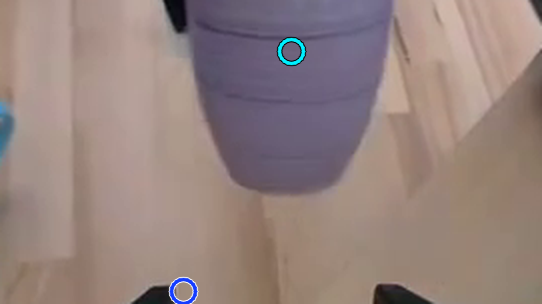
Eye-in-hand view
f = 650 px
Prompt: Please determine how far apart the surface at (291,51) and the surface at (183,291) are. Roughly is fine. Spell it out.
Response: twenty-four centimetres

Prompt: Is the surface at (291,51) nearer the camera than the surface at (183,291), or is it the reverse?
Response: the surface at (291,51)

